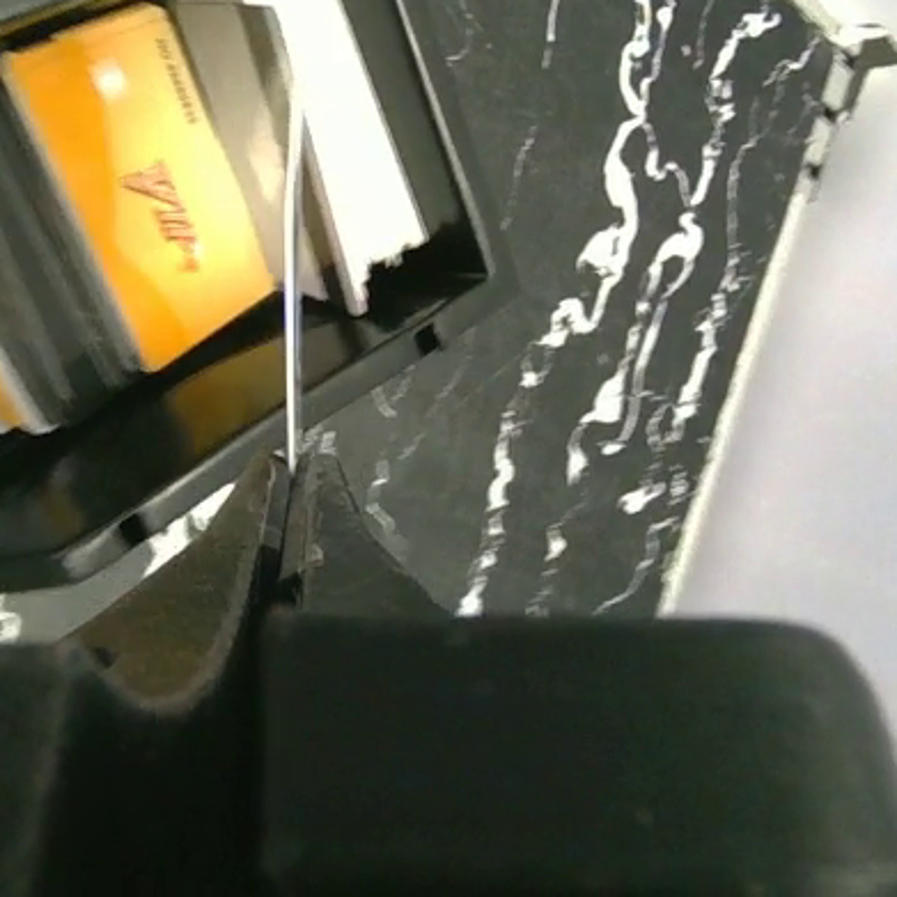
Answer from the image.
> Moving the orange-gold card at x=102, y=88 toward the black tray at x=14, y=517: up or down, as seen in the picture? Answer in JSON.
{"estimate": "down"}
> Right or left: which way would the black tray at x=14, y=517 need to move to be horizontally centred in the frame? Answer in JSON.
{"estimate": "right"}
